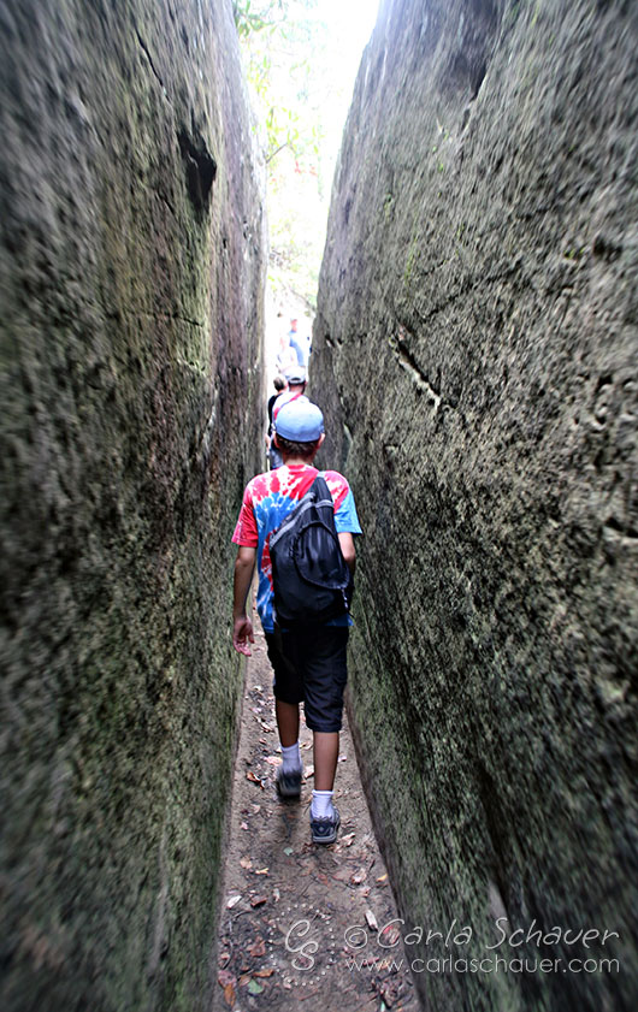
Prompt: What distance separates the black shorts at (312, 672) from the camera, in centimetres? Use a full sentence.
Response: In camera coordinates, the black shorts at (312, 672) has a depth of 240.8 centimetres.

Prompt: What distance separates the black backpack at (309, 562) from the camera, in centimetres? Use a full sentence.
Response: In camera coordinates, the black backpack at (309, 562) has a depth of 221.6 centimetres.

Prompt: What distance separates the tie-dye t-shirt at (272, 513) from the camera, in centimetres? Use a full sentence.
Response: In camera coordinates, the tie-dye t-shirt at (272, 513) has a depth of 231.4 centimetres.

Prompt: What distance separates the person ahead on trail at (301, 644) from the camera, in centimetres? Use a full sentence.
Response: In camera coordinates, the person ahead on trail at (301, 644) has a depth of 238.5 centimetres.

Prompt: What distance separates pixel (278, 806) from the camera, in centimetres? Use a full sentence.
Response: In camera coordinates, pixel (278, 806) has a depth of 261.3 centimetres.

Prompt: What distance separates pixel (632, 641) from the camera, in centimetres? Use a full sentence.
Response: In camera coordinates, pixel (632, 641) has a depth of 107.6 centimetres.

